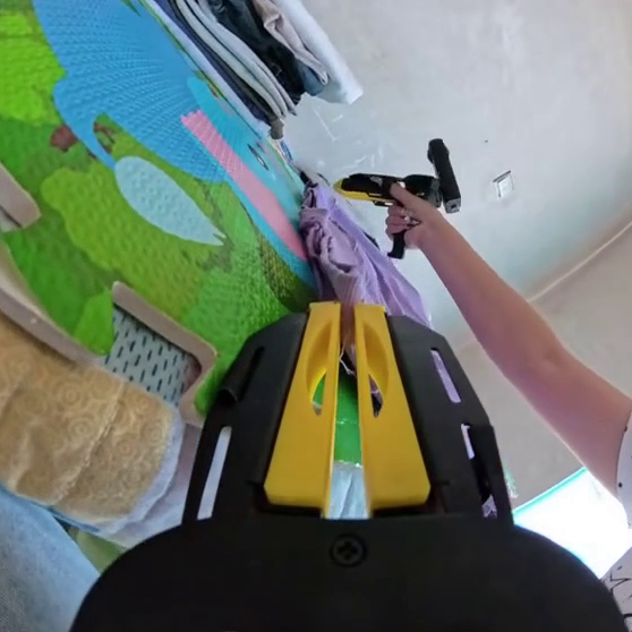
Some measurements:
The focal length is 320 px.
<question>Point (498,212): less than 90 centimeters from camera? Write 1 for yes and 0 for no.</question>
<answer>0</answer>
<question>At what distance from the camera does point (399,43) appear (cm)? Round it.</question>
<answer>83 centimeters</answer>
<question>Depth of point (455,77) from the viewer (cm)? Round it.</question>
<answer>93 centimeters</answer>
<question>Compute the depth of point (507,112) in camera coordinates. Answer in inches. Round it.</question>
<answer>41 inches</answer>
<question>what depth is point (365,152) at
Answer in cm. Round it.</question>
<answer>114 centimeters</answer>
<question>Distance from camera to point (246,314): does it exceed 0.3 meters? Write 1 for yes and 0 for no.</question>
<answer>0</answer>
